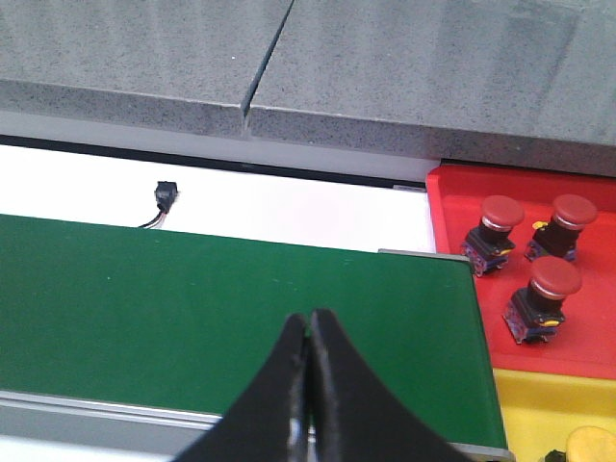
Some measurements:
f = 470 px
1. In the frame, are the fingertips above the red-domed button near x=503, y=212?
No.
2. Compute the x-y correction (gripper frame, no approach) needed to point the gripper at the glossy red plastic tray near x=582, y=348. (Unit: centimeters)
Move 23cm to the right and 18cm down.
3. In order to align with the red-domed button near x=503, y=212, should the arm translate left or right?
Looks like right.
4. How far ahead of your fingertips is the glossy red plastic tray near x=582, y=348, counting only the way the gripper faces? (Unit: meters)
0.25m from the fingertips.
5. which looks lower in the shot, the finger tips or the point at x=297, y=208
The finger tips are lower in the shot.
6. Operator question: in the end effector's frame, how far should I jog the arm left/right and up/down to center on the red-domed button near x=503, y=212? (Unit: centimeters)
Move the gripper 17cm to the right and 7cm down.
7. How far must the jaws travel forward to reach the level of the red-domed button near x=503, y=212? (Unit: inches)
About 12in along the axis.
